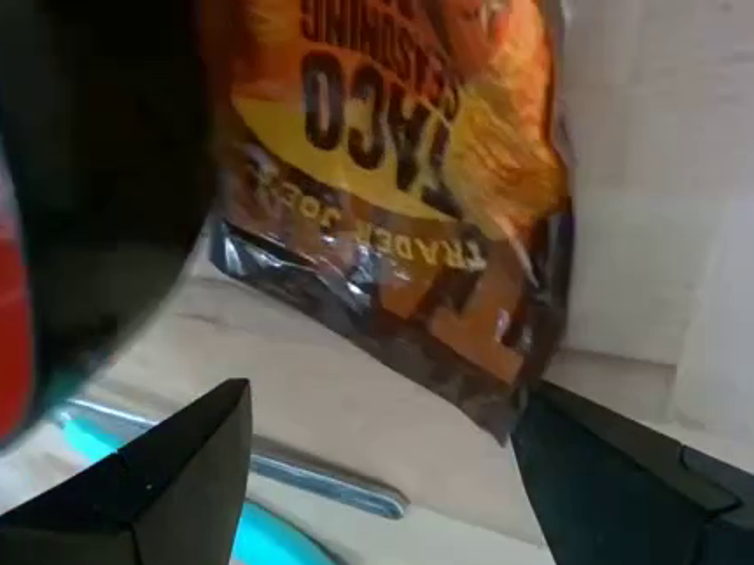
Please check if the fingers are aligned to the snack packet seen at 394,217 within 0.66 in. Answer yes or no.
No.
